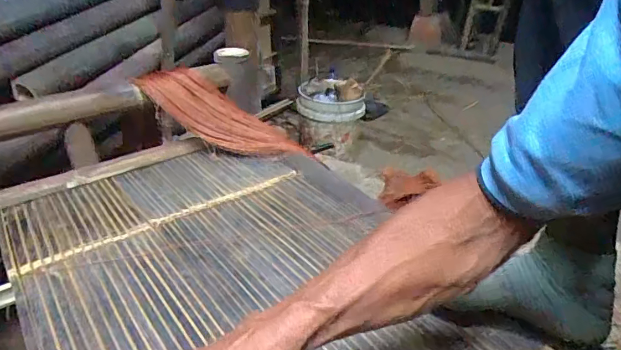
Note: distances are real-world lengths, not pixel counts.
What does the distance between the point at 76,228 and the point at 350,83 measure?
138.0cm

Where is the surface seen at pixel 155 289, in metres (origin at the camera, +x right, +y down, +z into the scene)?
(-0.197, 0.146, 0.547)

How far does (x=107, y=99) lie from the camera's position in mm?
791

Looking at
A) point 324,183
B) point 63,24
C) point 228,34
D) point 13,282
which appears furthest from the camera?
point 228,34

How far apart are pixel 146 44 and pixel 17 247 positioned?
2.853ft

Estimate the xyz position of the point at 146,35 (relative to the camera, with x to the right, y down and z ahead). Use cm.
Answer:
(-49.5, -42.3, 130.0)

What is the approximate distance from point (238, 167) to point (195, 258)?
0.899 ft

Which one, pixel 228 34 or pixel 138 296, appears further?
pixel 228 34

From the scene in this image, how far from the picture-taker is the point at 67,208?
0.71m

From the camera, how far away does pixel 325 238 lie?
0.66m

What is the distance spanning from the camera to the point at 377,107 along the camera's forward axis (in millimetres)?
2671

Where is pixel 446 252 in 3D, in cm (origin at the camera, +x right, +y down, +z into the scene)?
(10.5, 6.0, 33.3)

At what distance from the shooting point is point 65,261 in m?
0.59

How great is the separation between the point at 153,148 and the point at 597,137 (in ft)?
2.52

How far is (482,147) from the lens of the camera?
7.888 feet

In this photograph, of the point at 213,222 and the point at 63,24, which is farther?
the point at 63,24

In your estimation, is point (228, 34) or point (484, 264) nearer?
point (484, 264)

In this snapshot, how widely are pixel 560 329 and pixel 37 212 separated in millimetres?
770

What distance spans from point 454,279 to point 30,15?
1224 mm

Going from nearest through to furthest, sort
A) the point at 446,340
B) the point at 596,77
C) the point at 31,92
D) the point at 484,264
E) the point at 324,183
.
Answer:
the point at 596,77
the point at 484,264
the point at 446,340
the point at 324,183
the point at 31,92

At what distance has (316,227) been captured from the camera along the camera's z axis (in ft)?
2.23

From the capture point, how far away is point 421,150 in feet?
7.60

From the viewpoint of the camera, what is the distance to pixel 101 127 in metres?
0.80
